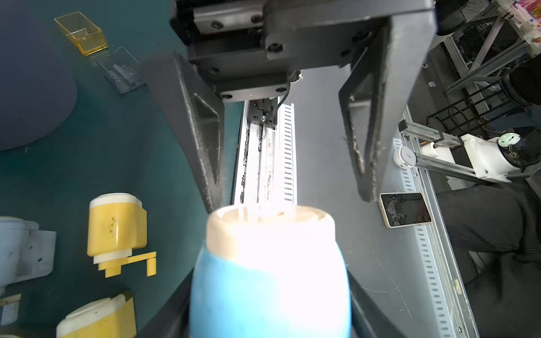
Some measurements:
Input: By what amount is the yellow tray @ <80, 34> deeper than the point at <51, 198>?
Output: approx. 0.09 m
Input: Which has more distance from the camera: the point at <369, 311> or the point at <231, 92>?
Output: the point at <231, 92>
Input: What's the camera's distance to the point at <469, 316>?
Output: approx. 0.43 m
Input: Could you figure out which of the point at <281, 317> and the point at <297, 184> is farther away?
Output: the point at <297, 184>
